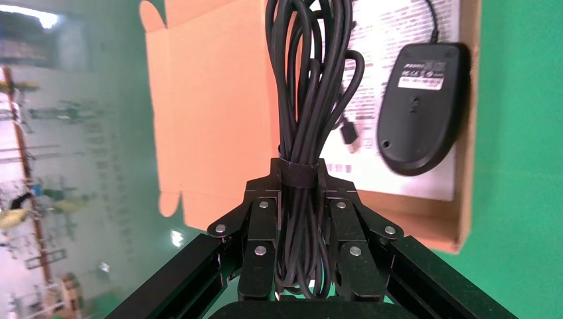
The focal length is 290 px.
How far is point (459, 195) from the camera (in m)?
0.233
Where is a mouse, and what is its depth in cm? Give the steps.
Location: (419, 106)
Opposite edges: (407, 175), (438, 42)
Span in the image = sqrt((438 - 407)^2 + (175 - 42)^2) = 137 px
Actual span: about 10.7 cm
Depth = focal length * actual span / span in the image = 290 * 10.7 / 137 = 22.6 cm
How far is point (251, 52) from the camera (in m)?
0.330
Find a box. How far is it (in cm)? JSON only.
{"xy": [424, 219], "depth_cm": 25.1}
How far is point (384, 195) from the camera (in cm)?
27.4
